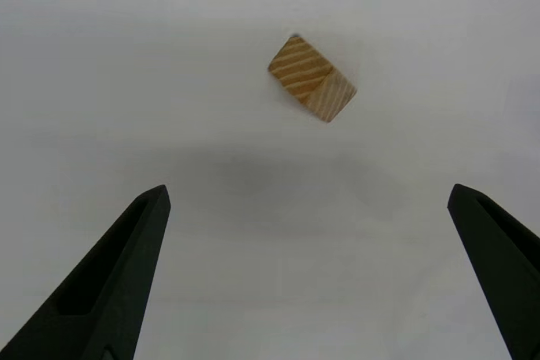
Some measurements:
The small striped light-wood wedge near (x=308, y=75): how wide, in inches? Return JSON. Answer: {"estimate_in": 1.0}
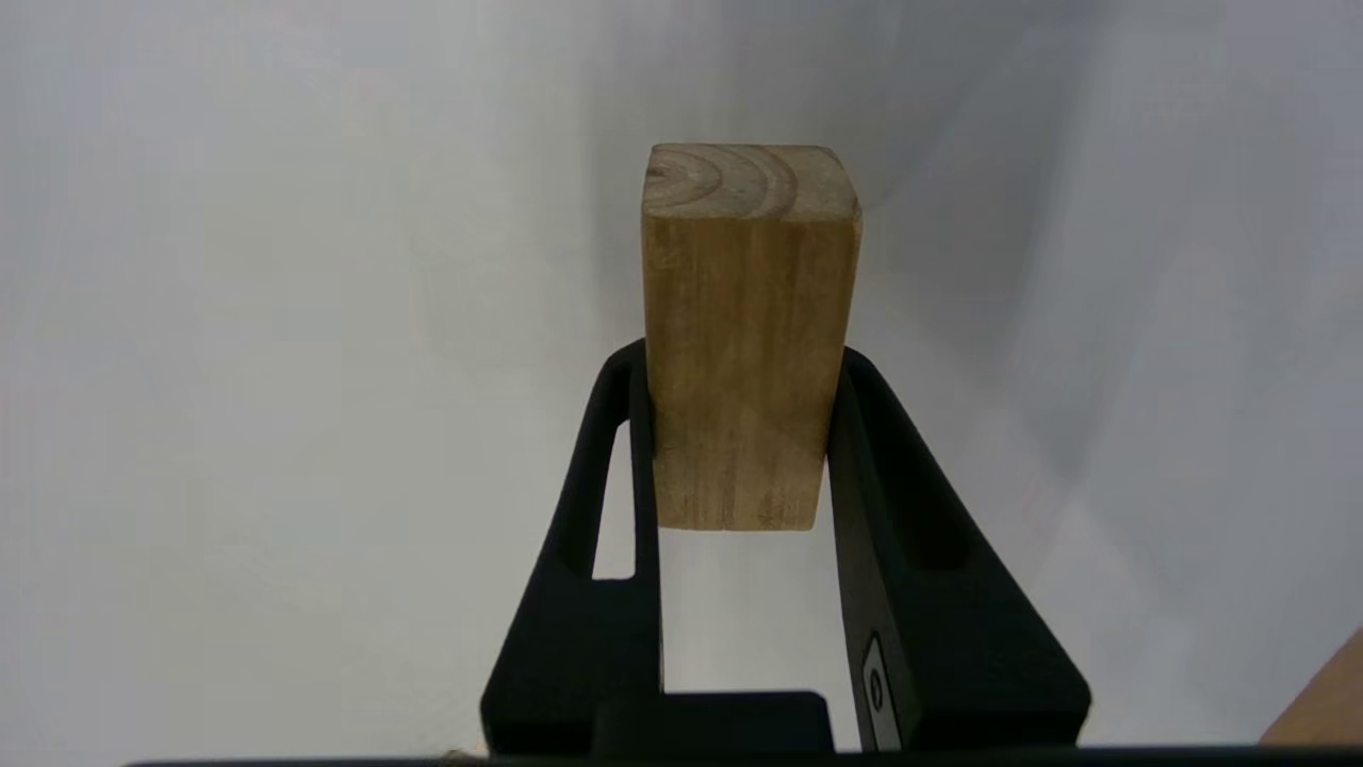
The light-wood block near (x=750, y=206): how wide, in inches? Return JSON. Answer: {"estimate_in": 1.1}
